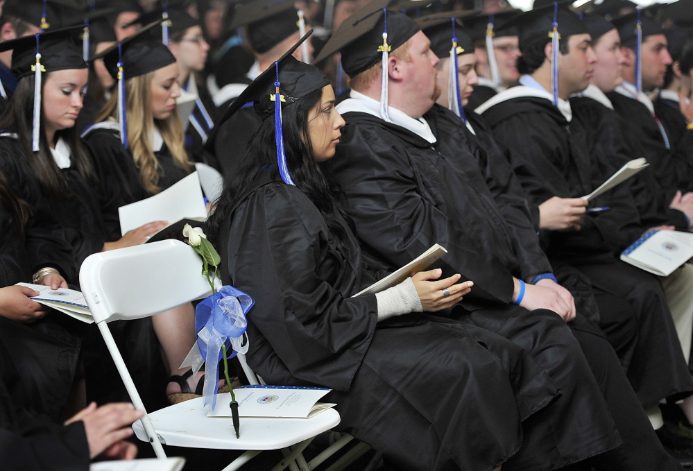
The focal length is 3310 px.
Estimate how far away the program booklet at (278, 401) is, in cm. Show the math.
Opposite edges: (215, 402), (334, 404)
Real span ≈ 27.2 cm
Apparent span = √((334 - 215)² + (404 - 402)²) = 119 px
Distance from the camera = focal length × real span / apparent span = 3310 × 27.2 / 119 = 756.6 cm
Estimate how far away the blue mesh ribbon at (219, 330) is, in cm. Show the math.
Opposite edges: (249, 295), (205, 404)
Real span ≈ 26.8 cm
Apparent span = √((249 - 205)² + (404 - 295)²) = 118 px
Distance from the camera = focal length × real span / apparent span = 3310 × 26.8 / 118 = 751.8 cm
